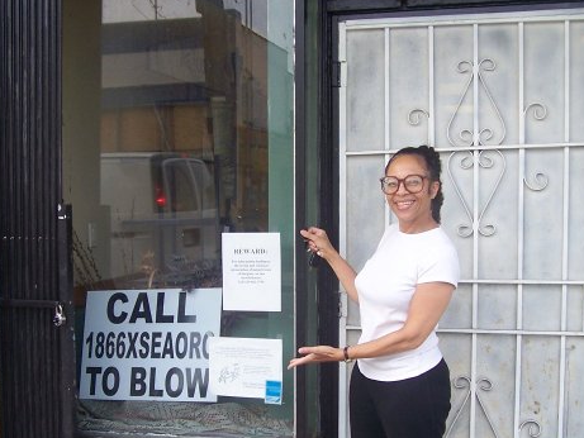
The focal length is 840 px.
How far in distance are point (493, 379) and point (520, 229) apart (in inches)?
26.9

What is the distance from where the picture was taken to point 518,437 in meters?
3.79

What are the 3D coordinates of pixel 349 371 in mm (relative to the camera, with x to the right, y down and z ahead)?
(270, 723, 3965)

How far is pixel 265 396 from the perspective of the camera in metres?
3.95

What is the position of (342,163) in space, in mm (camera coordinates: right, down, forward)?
(235, -255, 3959)

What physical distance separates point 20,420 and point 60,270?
2.51 ft

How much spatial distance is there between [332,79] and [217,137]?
632 mm

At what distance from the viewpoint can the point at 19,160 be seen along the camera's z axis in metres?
3.94

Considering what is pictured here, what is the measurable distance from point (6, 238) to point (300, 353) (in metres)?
1.55

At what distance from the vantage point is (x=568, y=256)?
12.3ft

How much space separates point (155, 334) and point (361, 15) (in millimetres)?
1817

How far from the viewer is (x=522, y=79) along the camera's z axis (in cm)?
380

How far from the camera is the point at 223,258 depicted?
401 centimetres

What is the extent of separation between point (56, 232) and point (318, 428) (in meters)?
1.54

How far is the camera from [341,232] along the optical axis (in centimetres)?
396

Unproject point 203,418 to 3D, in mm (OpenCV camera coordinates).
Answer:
(-432, 971, 4042)

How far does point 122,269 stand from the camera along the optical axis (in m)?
4.25

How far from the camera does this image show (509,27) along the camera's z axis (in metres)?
3.83
